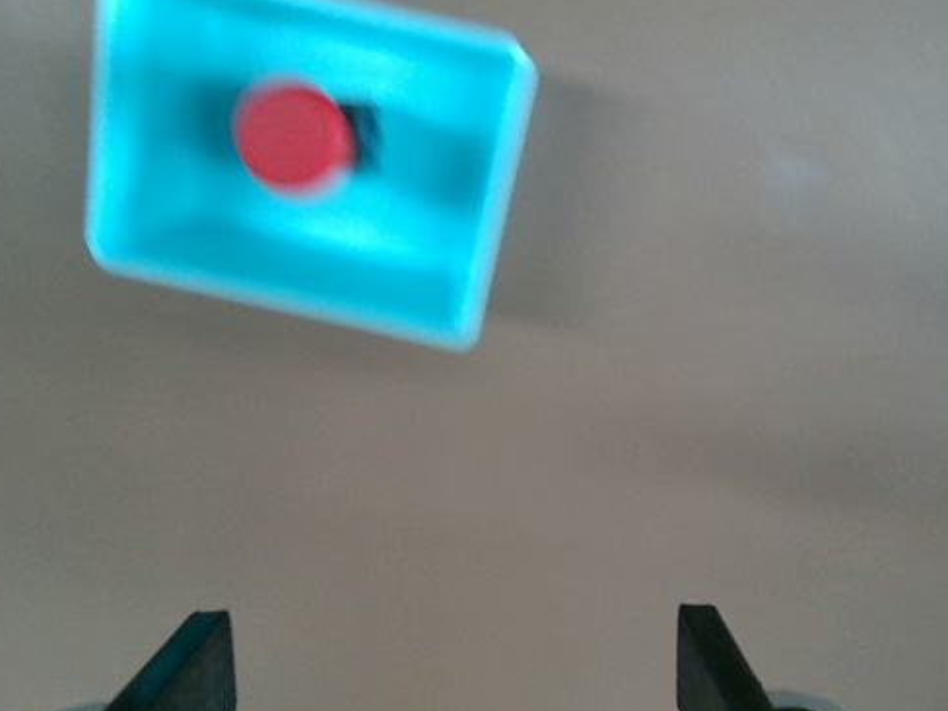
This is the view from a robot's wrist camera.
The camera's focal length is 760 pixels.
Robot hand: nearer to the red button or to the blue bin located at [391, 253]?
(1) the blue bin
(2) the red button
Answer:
2
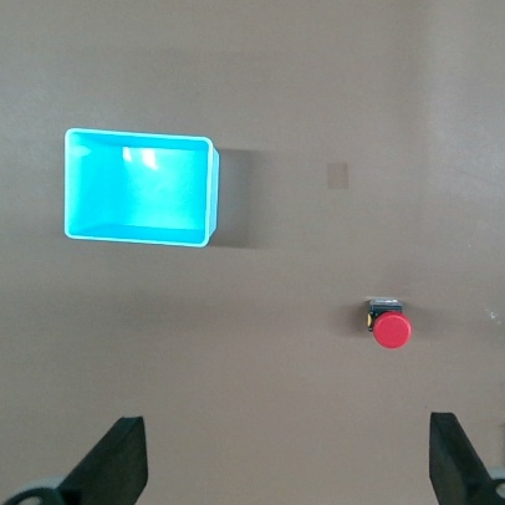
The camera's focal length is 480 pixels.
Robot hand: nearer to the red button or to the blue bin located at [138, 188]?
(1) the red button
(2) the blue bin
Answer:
1
